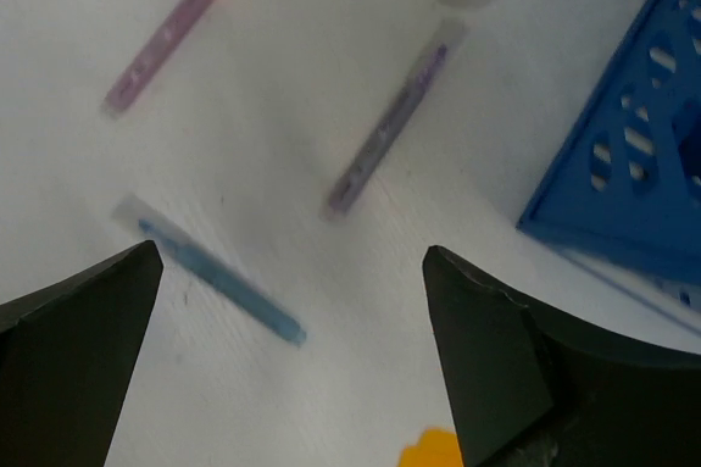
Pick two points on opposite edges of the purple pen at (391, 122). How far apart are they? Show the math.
Physical size ~ 12.1 cm
Edge pixels: (330, 215), (459, 21)
Size in pixels = sqrt((459 - 330)**2 + (215 - 21)**2) = 233 px
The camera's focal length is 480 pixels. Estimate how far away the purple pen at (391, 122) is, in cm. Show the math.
Depth = focal length * physical size / size in pixels = 480 * 12.1 / 233 = 24.9 cm
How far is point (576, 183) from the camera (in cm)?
22.4
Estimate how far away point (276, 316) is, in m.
0.254
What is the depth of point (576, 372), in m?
0.067
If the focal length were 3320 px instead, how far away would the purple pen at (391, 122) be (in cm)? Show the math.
Depth = focal length * physical size / size in pixels = 3320 * 12.1 / 233 = 172.4 cm
